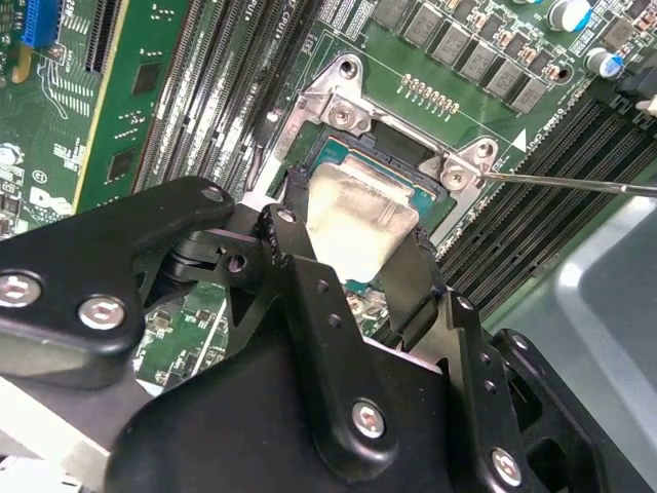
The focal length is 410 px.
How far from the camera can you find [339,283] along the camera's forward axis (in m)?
0.091

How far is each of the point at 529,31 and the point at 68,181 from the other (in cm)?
16.6

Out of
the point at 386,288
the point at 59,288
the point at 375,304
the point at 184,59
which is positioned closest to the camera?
the point at 59,288

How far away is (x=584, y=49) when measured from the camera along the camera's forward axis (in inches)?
4.92

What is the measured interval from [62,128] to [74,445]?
0.124 meters

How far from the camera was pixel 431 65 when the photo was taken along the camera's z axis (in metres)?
0.127

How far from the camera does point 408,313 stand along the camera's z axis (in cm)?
13.0

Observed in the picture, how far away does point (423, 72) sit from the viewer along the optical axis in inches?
5.06

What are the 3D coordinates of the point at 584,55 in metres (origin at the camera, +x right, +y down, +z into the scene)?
(0.081, -0.059, 0.126)

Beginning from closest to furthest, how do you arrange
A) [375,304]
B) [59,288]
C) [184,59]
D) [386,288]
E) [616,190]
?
[59,288] < [616,190] < [184,59] < [386,288] < [375,304]

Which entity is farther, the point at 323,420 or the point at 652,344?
the point at 652,344

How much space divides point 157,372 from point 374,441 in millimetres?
187

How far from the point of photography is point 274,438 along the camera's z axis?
0.060m

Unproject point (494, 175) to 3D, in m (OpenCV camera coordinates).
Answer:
(0.059, -0.025, 0.143)

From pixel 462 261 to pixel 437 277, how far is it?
4.5 centimetres

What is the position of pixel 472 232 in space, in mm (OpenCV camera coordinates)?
(58, -5, 162)

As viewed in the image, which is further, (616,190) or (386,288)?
(386,288)

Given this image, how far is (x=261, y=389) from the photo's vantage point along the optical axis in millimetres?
66

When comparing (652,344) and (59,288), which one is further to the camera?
(652,344)

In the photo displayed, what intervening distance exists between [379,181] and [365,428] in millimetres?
95

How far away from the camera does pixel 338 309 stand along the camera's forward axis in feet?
0.271

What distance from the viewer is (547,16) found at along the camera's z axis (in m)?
0.119

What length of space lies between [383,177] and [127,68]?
0.083 metres
